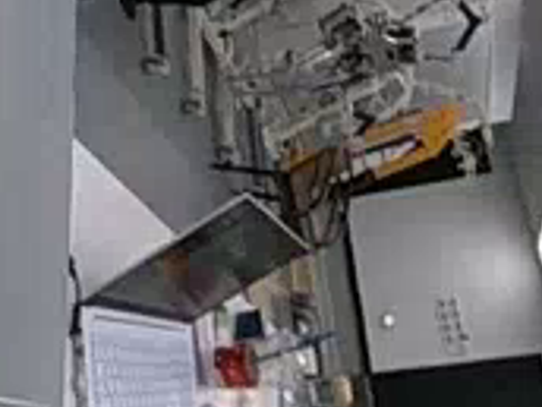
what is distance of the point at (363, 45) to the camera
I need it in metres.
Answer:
Maybe 3.961 metres.
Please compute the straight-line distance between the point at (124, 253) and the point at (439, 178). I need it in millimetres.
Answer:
My estimate is 7696 millimetres.
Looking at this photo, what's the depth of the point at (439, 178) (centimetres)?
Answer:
Approximately 831.5 centimetres.
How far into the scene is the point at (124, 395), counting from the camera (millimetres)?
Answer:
831 millimetres.
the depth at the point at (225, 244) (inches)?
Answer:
Approximately 33.1 inches.
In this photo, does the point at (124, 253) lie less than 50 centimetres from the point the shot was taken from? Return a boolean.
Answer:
false
